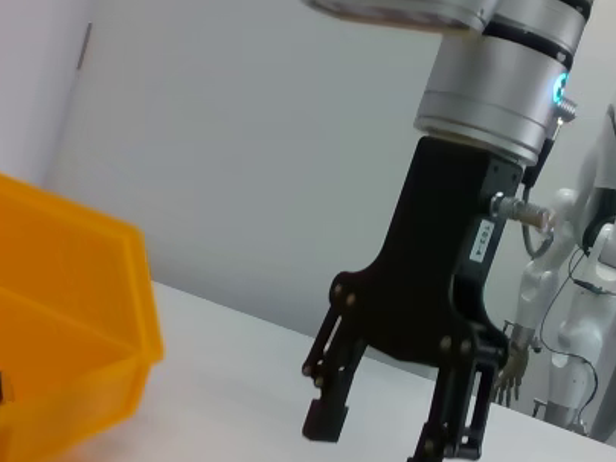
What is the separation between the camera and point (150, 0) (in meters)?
0.846

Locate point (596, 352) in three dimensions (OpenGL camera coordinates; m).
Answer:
(0.584, -0.247, -1.878)

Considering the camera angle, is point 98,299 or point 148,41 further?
point 148,41

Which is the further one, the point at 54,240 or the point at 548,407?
the point at 548,407

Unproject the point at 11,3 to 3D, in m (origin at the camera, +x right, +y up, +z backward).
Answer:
(-0.222, 0.171, -0.706)

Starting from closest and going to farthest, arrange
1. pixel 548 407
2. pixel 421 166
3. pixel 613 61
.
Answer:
1. pixel 421 166
2. pixel 548 407
3. pixel 613 61

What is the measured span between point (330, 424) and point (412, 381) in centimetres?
35.6

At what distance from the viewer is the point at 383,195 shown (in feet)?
2.767

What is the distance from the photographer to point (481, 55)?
38.8 cm

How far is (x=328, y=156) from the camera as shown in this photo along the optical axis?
2.771 ft

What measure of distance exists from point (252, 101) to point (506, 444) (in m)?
0.372

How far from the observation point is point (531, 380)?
2.483 metres

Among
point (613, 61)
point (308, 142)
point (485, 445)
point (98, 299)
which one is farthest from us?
point (613, 61)

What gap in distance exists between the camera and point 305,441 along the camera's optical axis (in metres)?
0.615

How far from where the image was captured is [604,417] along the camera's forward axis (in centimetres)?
206.0

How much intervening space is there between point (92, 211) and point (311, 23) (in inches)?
14.70

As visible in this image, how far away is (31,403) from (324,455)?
0.791ft

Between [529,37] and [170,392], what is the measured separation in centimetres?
35.8

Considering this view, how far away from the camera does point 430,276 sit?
15.76 inches

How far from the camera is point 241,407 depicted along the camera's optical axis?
2.089ft

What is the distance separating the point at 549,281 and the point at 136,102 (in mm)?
1732

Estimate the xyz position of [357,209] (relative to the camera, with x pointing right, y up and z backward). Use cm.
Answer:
(4.5, 2.0, -84.9)

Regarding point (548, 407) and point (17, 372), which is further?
point (548, 407)
